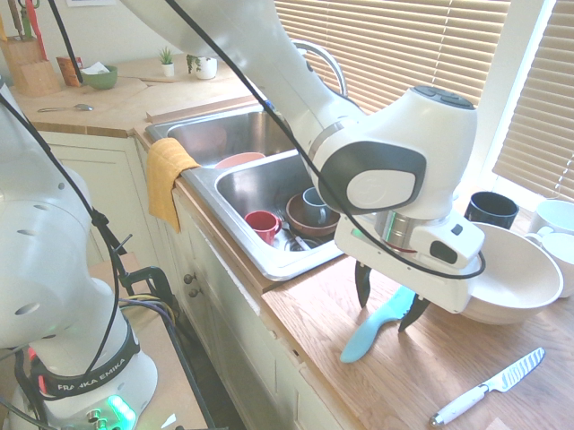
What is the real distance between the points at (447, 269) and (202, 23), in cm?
35.6
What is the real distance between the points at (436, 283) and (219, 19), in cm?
37.7
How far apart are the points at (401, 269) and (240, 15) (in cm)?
35.6
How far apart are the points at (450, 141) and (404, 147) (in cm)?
4.7
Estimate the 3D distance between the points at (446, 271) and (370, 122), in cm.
20.9
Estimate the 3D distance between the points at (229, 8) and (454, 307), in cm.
40.5
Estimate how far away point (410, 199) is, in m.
0.368
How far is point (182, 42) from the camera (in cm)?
27.3
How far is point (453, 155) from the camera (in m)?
0.359
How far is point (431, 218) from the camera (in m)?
0.403
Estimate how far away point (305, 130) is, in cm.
42.0
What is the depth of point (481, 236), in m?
0.417
